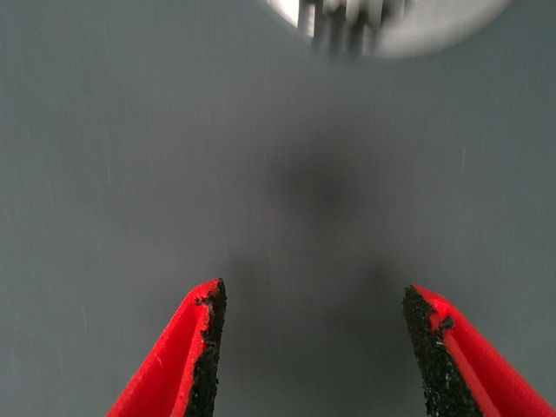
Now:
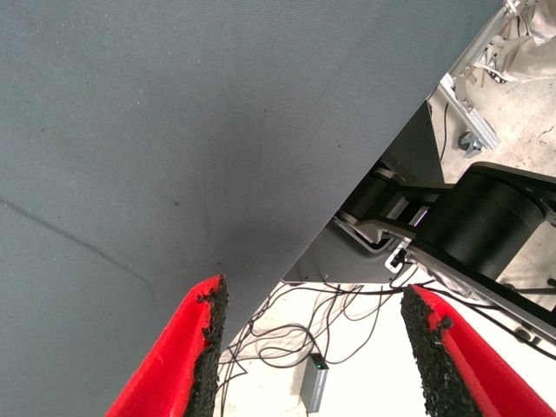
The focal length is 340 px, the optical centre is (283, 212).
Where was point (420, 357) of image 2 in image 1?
on the gripper
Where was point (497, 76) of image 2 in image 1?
out of view
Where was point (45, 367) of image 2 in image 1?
out of view
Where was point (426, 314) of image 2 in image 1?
on the gripper
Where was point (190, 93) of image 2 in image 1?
[508, 332]
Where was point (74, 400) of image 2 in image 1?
out of view
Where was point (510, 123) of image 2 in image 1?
out of view
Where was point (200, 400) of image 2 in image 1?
on the gripper
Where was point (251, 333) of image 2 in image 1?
out of view
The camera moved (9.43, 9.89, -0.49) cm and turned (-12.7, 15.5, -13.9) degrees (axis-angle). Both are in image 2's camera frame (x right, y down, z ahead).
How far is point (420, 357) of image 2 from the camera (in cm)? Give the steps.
Match in image 1: it moves with the camera, so can't triangulate
Depth ≈ 8.4 cm
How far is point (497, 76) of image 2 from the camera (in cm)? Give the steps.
Match in image 1: out of view, so can't triangulate
Depth ≈ 135.3 cm
